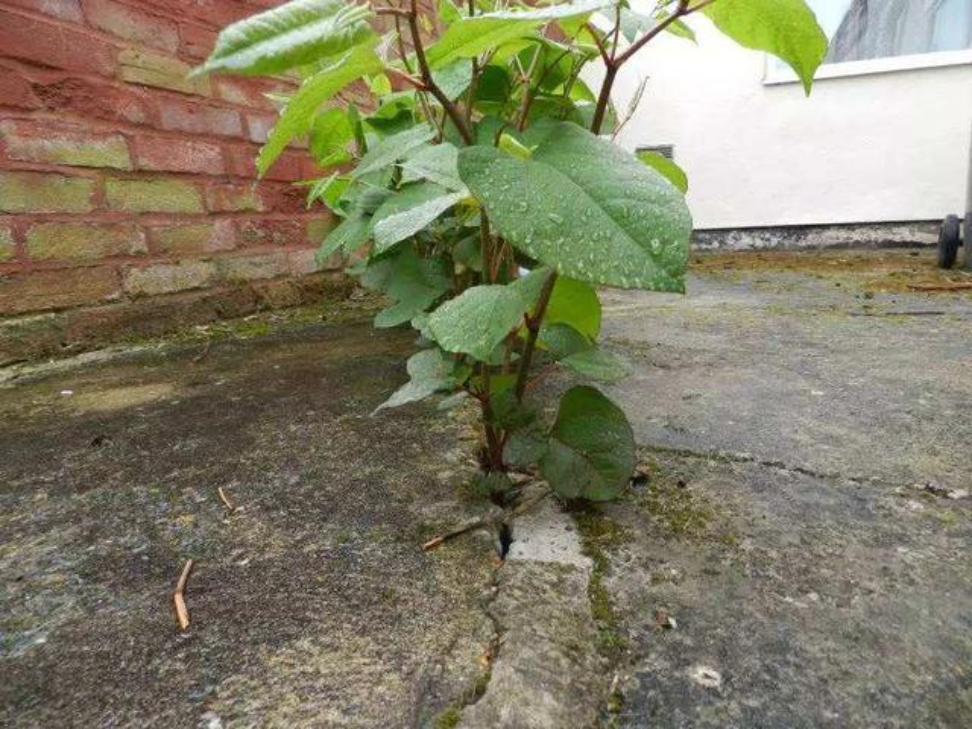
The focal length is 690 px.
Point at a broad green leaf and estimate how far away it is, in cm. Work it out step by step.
Location: (583, 208)
Edge pixels: (459, 154), (687, 254)
Apparent size = √((687 - 459)² + (254 - 154)²) = 249 px
True size ≈ 13.0 cm
Distance from the camera = focal length × true size / apparent size = 690 × 13.0 / 249 = 36.0 cm
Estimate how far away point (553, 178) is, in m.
0.373
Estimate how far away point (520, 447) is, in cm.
52.0
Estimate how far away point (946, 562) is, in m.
0.471
